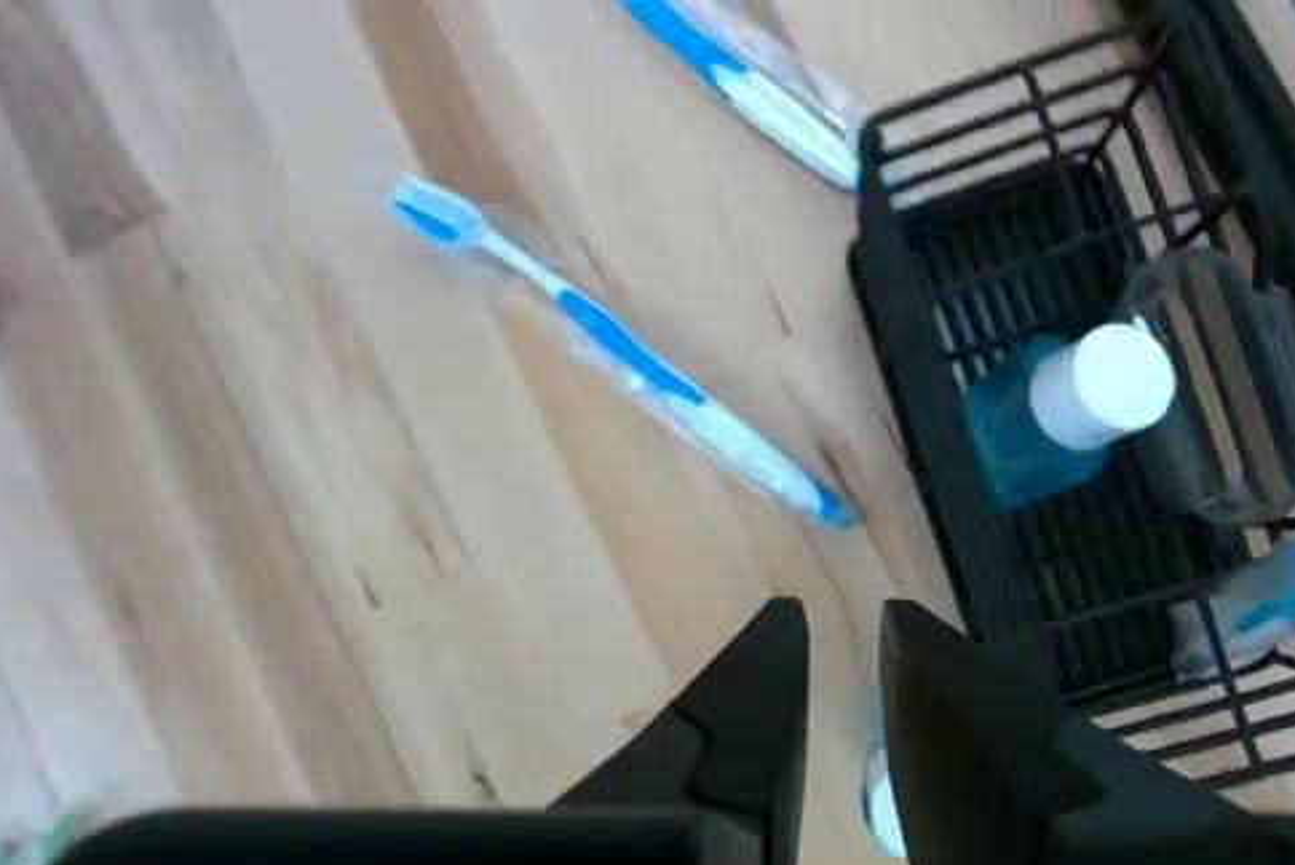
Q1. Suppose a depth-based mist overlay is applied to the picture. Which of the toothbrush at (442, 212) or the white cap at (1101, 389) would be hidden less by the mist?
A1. the white cap

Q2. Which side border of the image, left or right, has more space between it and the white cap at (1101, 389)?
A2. left

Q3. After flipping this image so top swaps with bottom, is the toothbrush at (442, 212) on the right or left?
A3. left

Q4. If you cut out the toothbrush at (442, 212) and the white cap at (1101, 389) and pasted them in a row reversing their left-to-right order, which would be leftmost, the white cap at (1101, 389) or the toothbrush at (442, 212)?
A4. the white cap

